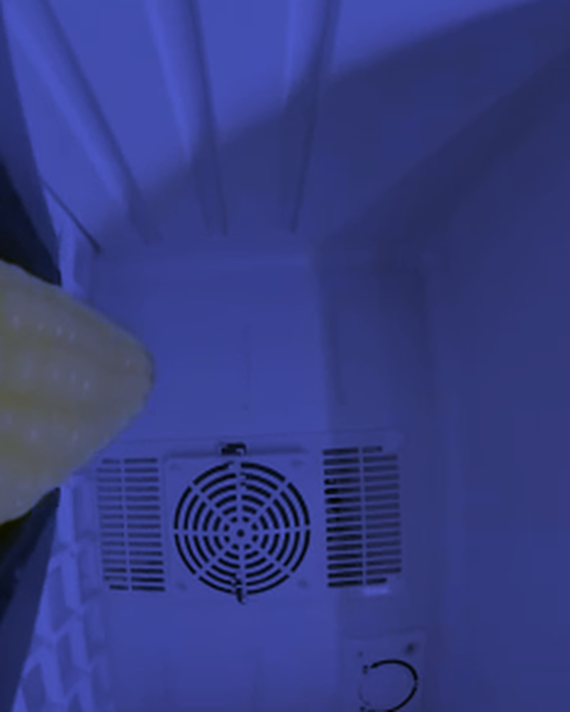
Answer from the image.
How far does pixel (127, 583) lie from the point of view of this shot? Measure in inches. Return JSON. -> {"value_in": 7.3}
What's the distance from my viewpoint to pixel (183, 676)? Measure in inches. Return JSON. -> {"value_in": 6.9}
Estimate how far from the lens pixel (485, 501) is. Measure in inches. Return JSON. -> {"value_in": 7.1}
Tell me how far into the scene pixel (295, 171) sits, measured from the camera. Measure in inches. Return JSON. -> {"value_in": 6.4}
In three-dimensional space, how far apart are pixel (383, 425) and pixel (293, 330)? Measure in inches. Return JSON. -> {"value_in": 3.1}
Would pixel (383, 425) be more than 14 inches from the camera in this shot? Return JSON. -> {"value": false}
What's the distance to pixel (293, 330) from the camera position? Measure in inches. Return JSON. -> {"value_in": 8.8}
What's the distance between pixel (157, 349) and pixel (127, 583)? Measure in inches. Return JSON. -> {"value_in": 5.7}
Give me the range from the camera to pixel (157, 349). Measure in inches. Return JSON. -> {"value_in": 8.4}
